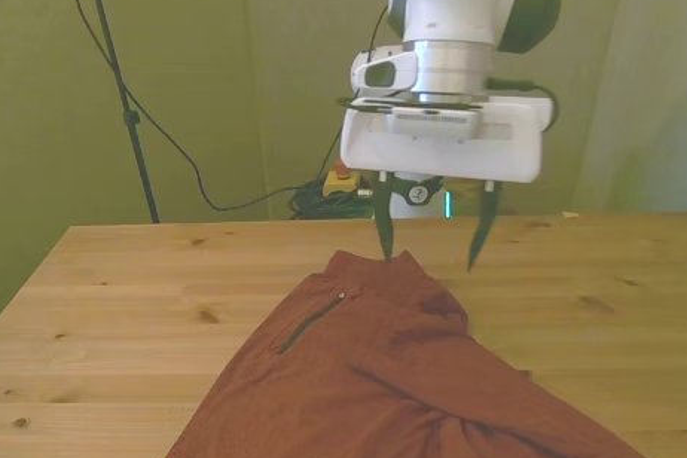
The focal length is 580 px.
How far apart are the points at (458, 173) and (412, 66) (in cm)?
11.1
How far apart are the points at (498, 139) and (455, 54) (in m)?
0.089
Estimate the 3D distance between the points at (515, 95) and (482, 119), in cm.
3.8
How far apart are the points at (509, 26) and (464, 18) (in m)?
0.109
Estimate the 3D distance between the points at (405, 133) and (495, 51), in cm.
11.0
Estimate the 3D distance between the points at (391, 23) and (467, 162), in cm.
17.6
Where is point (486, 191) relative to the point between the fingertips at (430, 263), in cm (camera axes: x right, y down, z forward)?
4.7, -7.2, -4.9
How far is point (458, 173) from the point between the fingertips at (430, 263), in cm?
10.5
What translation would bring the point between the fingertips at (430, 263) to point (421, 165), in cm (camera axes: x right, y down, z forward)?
-1.7, -9.8, -4.4
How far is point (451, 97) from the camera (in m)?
0.541
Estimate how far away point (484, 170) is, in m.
0.562
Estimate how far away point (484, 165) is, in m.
0.560
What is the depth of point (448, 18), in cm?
51.4
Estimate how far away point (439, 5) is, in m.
0.514
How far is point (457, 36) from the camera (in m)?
0.514
